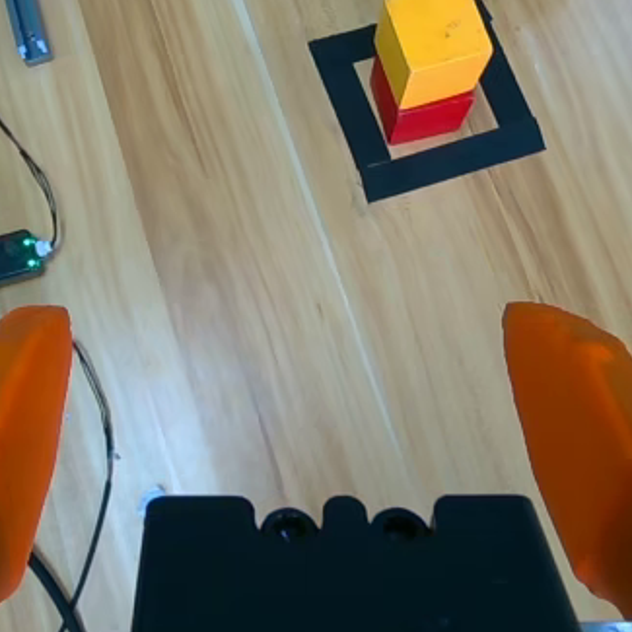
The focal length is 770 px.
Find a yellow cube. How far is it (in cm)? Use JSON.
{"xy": [434, 47], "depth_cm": 34.3}
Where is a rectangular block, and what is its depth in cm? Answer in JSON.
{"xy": [411, 125], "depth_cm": 39.7}
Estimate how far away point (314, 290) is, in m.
0.402
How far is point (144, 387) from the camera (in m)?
0.394
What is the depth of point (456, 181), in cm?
41.2
